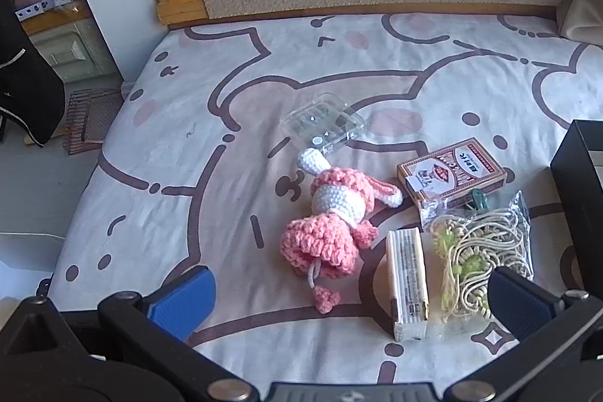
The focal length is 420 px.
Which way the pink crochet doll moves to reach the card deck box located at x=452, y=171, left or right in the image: right.
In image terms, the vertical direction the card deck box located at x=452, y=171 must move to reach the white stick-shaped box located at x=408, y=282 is down.
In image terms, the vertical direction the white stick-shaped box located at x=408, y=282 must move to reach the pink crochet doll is up.
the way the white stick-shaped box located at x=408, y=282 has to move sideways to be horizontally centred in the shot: left.
